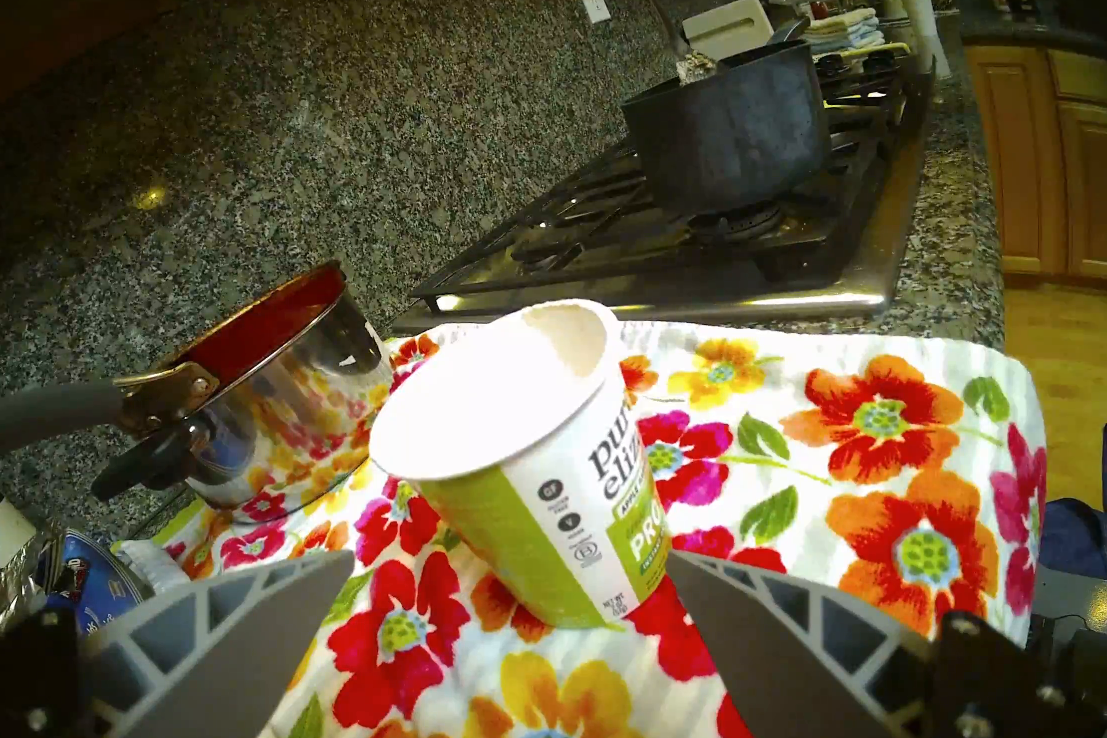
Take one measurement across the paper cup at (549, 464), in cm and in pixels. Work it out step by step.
Physical size ~ 6.6 cm
Edges: (469, 547), (624, 388)
Size in pixels = sqrt((624 - 469)**2 + (547 - 388)**2) = 222 px
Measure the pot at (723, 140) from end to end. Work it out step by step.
Physical size ~ 13.7 cm
Edges: (642, 168), (822, 101)
Size in pixels = sqrt((822 - 642)**2 + (168 - 101)**2) = 192 px
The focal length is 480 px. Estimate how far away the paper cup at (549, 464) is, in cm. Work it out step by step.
Distance = focal length * physical size / size in pixels = 480 * 6.6 / 222 = 14.3 cm
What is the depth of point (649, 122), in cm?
32.9
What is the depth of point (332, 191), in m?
0.582
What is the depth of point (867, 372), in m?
0.199
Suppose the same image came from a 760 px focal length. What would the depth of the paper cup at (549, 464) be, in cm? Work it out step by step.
Distance = focal length * physical size / size in pixels = 760 * 6.6 / 222 = 22.6 cm
